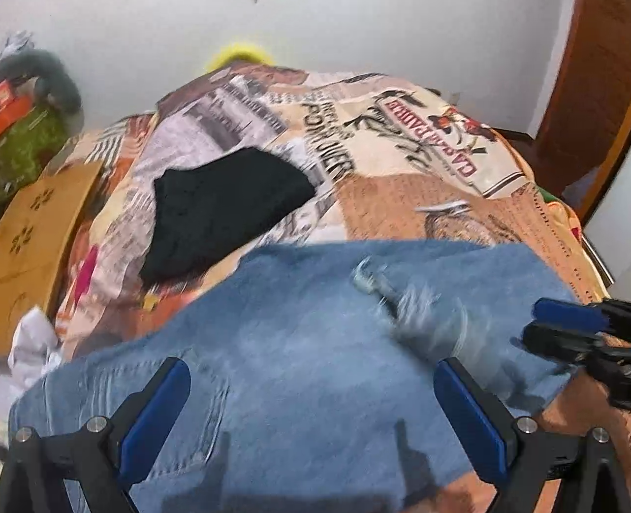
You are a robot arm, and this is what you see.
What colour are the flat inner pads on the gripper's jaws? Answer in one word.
Blue

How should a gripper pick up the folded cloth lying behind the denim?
Pinch a fold of the fabric gently and lift it slowly so it doesn't snag or come unfolded.

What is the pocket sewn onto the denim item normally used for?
It is used for holding small personal items.

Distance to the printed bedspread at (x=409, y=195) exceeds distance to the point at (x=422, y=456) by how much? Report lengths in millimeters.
approximately 249 mm

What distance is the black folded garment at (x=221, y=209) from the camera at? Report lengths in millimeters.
approximately 420 mm

